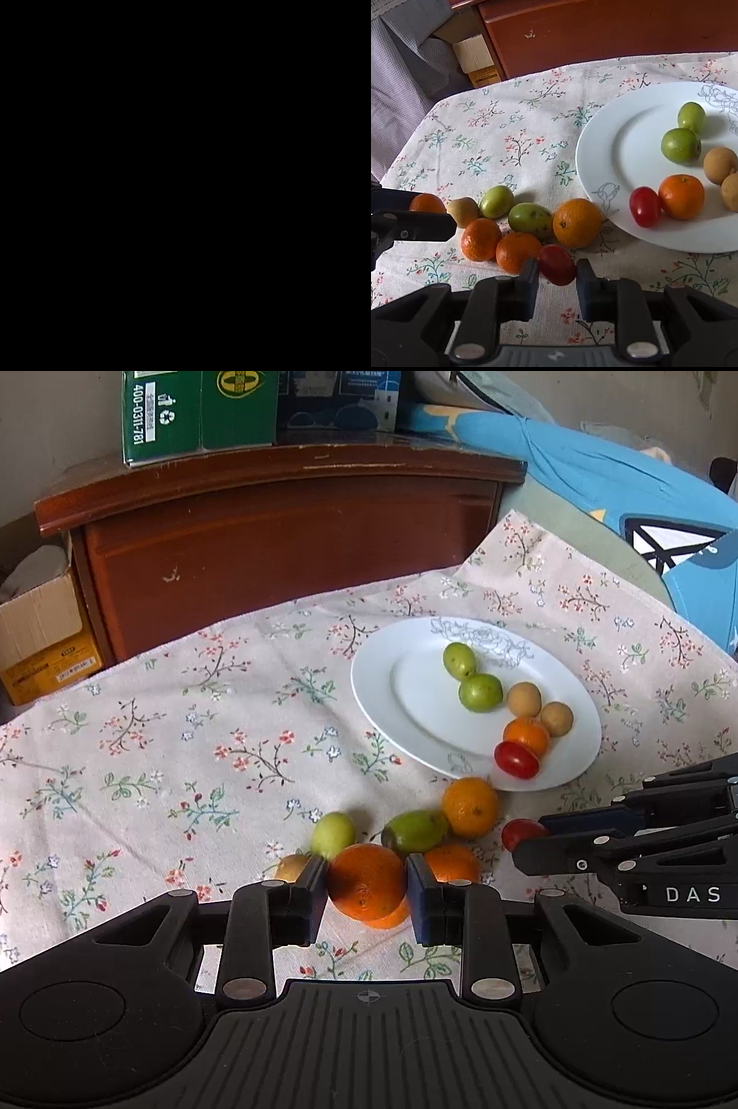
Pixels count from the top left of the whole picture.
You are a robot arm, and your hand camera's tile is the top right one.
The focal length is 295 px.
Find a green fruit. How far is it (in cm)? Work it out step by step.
Pixel: (529, 220)
Edge pixels: (528, 232), (537, 203)
Size in pixels = √((537 - 528)² + (232 - 203)²) = 30 px
Actual size ≈ 2.2 cm
Depth = focal length · actual size / size in pixels = 295 · 2.2 / 30 = 21.6 cm
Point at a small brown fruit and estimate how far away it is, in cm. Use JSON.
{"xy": [464, 208], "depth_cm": 23.8}
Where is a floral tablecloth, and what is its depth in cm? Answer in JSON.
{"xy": [500, 127], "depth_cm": 34.7}
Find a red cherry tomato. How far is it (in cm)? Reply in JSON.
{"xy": [556, 264], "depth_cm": 14.0}
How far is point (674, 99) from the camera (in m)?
0.274
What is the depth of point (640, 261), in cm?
18.3
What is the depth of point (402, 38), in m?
0.453
